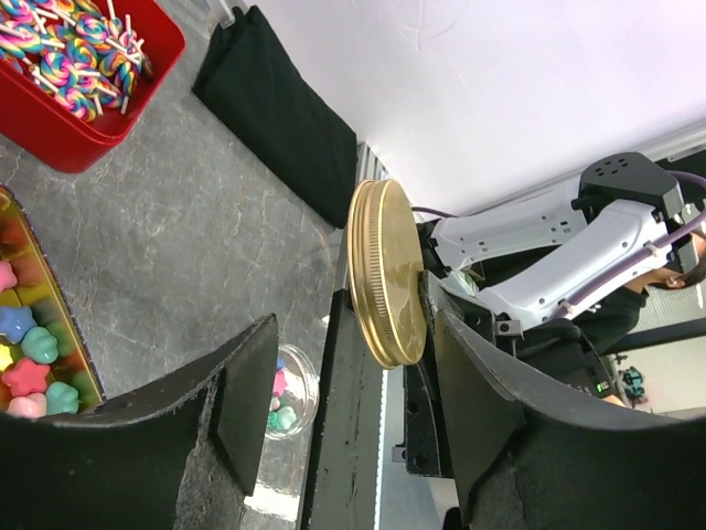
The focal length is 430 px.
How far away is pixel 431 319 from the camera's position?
0.710 ft

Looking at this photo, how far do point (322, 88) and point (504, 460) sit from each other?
80.9 cm

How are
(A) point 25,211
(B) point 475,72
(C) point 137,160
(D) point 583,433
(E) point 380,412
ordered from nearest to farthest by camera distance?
(D) point 583,433, (A) point 25,211, (C) point 137,160, (E) point 380,412, (B) point 475,72

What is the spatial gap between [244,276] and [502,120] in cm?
59.9

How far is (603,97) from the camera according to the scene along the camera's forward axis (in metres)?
0.759

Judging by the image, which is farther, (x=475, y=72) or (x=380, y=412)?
(x=475, y=72)

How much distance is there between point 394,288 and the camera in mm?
170

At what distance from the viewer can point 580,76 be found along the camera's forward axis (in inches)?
28.91

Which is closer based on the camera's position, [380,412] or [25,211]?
[25,211]

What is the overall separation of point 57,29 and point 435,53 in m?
0.554

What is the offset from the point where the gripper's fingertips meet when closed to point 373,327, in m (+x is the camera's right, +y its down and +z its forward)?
(0.007, 0.004, 0.014)

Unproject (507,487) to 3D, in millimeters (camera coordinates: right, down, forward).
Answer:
(25, 38, 73)

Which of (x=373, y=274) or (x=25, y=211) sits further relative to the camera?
(x=25, y=211)

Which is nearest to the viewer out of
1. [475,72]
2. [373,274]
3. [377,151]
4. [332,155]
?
[373,274]

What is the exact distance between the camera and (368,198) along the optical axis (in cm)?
17.7

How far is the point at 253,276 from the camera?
48.5 cm

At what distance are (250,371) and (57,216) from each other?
30.2 cm

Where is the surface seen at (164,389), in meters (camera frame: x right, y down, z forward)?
(-0.037, 0.023, 0.082)

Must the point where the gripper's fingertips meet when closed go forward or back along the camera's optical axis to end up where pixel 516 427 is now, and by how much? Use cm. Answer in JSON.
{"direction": "back", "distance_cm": 8.1}

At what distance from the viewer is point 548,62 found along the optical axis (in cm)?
72.1

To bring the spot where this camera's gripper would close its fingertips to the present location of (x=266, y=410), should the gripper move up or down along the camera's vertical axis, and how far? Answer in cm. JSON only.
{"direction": "down", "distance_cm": 2.4}

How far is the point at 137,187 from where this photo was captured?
0.394m

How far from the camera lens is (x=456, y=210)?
1011 millimetres

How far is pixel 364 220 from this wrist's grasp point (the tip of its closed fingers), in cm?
4.2

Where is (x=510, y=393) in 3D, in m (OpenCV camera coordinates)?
(0.027, 0.023, 0.078)

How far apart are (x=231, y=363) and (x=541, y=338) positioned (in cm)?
28.3
